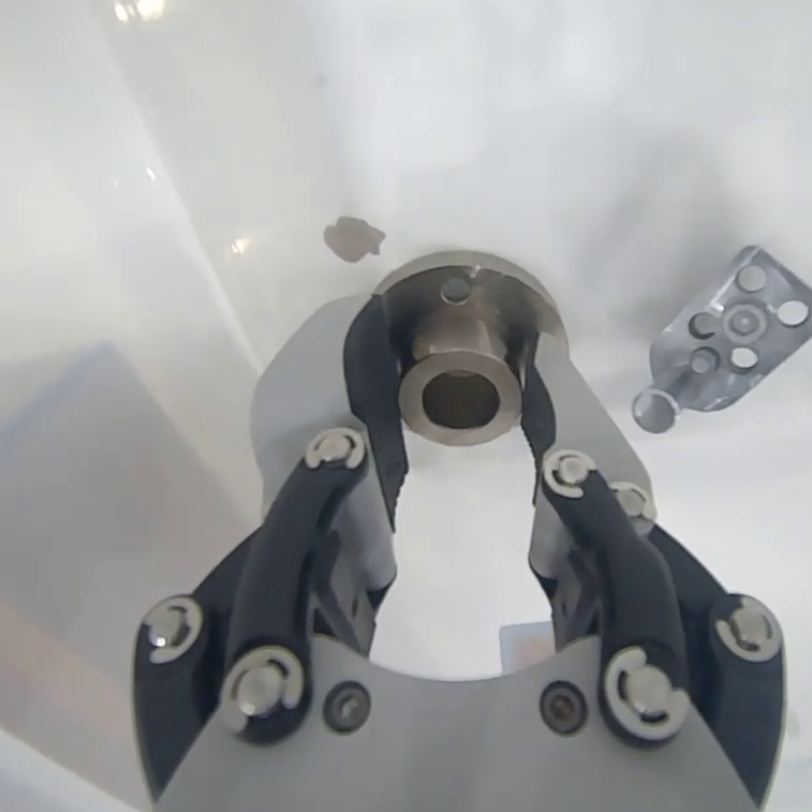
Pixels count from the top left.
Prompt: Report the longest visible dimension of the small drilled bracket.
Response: around 5 cm

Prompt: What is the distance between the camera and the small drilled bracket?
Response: Somewhere near 12 cm.

